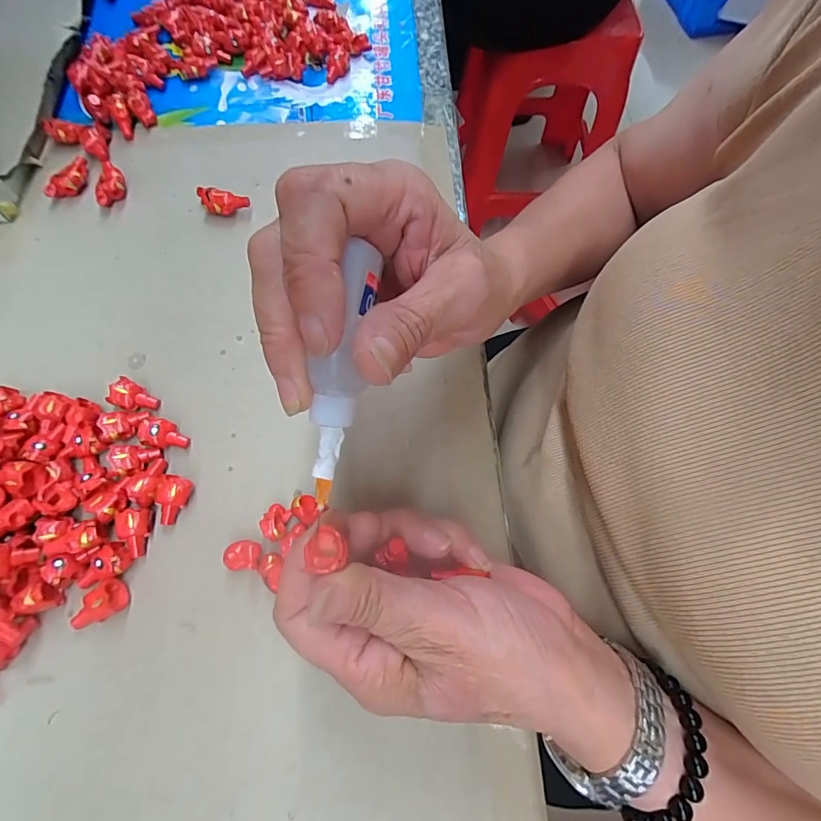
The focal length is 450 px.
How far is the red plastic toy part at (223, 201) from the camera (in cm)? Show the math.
Endpoints: (196, 192), (250, 206)
Physical size ≈ 3.9 cm
Size in the image = √((250 − 196)² + (206 − 192)²) = 56 px
Distance = focal length × physical size ÷ size in the image = 450 × 3.9 ÷ 56 = 31.3 cm
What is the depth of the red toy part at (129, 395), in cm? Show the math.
Endpoints: (110, 383), (157, 410)
Physical size ≈ 3.2 cm
Size in the image = √((157 − 110)² + (410 − 383)²) = 54 px
Distance = focal length × physical size ÷ size in the image = 450 × 3.2 ÷ 54 = 26.7 cm
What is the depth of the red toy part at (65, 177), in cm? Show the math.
Endpoints: (45, 194), (88, 162)
Physical size ≈ 3.9 cm
Size in the image = √((88 − 45)² + (194 − 162)²) = 54 px
Distance = focal length × physical size ÷ size in the image = 450 × 3.9 ÷ 54 = 32.5 cm
